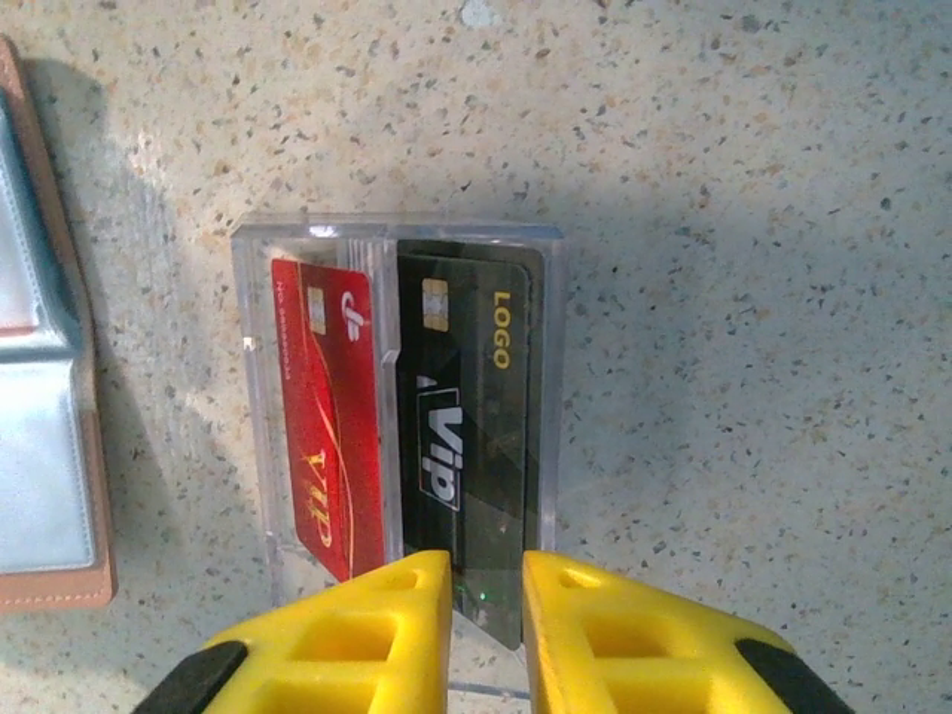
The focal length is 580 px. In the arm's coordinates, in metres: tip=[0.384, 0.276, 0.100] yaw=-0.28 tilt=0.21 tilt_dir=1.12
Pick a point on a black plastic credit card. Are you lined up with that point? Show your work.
Black plastic credit card: at (469, 415)
Where the gripper would land: (480, 486)
Error right in the image: about -0.002 m
Error up in the image: about 0.015 m
Image right, in the arm's axes = (cos(yaw), sin(yaw)) = (cos(-0.28), sin(-0.28)) = (0.961, -0.276)
Image up, in the arm's axes = (-sin(yaw), cos(yaw)) = (0.276, 0.961)
Move = error right * image right + error up * image up = -0.002 * (0.961, -0.276) + 0.015 * (0.276, 0.961) = (0.002, 0.015) m
Goal = tip + move = (0.384, 0.276) + (0.002, 0.015) = (0.386, 0.291) m
Distance to move = sqrt(0.002^2 + 0.015^2) = 0.015 m
Lined up (within 0.02 m)? 0.015 < 0.02, so yes
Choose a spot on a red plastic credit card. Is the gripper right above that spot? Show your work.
Red plastic credit card: at (332, 415)
Where the gripper would land: (480, 486)
Error right in the image: about -0.036 m
Error up in the image: about 0.009 m
Image right, in the arm's axes = (cos(yaw), sin(yaw)) = (cos(-0.28), sin(-0.28)) = (0.961, -0.276)
Image up, in the arm's axes = (-sin(yaw), cos(yaw)) = (0.276, 0.961)
Move = error right * image right + error up * image up = -0.036 * (0.961, -0.276) + 0.009 * (0.276, 0.961) = (-0.032, 0.019) m
Goal = tip + move = (0.384, 0.276) + (-0.032, 0.019) = (0.352, 0.295) m
Distance to move = sqrt((-0.032)^2 + 0.019^2) = 0.037 m
Lined up (within 0.02 m)? 0.037 >= 0.02, so no
